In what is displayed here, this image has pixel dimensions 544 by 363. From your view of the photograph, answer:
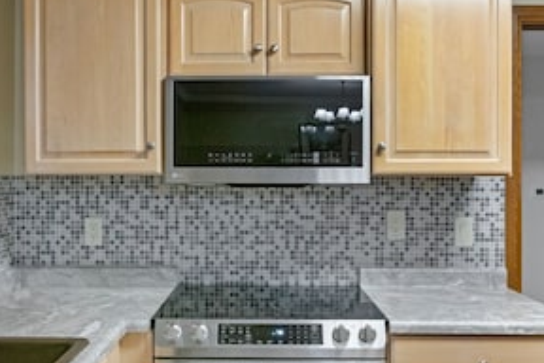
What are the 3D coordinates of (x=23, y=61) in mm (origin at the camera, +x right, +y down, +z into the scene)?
(-987, -476, 2469)

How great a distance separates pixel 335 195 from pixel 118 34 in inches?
41.5

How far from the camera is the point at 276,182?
7.33ft

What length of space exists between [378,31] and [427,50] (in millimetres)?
185

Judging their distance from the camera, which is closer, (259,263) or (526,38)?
(259,263)

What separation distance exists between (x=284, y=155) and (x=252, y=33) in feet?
1.55

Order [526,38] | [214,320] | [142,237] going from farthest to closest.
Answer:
[526,38], [142,237], [214,320]

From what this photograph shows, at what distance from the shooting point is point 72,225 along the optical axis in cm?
257

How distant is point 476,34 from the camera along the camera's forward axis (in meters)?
2.22

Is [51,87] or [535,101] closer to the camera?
[51,87]

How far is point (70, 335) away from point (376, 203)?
1.34 metres

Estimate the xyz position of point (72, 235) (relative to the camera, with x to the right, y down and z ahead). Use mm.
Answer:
(-825, 222, 2573)

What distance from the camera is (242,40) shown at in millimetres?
2292

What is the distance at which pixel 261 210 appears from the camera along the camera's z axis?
2.58 metres

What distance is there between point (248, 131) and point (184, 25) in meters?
0.46

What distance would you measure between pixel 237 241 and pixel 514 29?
1436mm

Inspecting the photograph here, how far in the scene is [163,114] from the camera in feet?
7.37

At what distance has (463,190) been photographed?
8.45 ft

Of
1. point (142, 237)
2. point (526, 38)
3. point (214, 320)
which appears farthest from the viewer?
point (526, 38)

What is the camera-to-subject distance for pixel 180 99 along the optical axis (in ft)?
7.31

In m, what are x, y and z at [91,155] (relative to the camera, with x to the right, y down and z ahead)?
(-0.65, -0.09, 2.24)

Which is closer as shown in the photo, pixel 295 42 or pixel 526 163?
pixel 295 42

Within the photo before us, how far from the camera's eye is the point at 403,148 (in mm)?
2238
